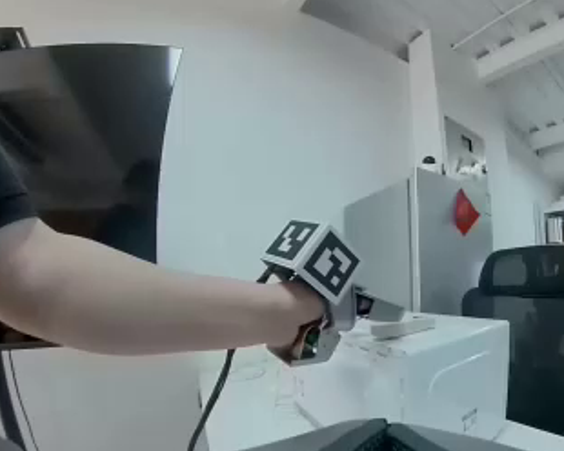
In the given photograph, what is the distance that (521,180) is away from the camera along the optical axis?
2.201m

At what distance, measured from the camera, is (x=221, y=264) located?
125.1cm

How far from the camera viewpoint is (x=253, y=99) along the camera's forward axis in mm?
1453

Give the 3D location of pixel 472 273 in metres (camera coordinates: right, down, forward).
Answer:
(0.757, 0.175, 0.918)

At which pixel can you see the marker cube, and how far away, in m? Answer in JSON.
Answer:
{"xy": [313, 259], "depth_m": 0.286}

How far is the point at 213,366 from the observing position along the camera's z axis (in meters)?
1.144

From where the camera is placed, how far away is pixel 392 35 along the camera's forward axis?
1.866 meters

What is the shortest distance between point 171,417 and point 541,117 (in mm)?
3965

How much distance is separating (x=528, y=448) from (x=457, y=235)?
2.687 feet

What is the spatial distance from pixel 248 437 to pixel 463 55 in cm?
270.5

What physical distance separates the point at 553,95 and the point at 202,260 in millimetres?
3233

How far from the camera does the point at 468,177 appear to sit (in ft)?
4.967

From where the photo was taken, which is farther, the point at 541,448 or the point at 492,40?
the point at 492,40

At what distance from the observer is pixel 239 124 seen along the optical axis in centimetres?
140.5

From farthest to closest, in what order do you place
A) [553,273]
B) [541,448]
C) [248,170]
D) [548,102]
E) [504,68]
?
[548,102]
[504,68]
[248,170]
[553,273]
[541,448]

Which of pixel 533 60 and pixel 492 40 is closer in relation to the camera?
pixel 533 60

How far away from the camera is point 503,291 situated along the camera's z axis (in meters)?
0.698

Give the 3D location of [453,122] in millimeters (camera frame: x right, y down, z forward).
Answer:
(1052, -738, 1561)
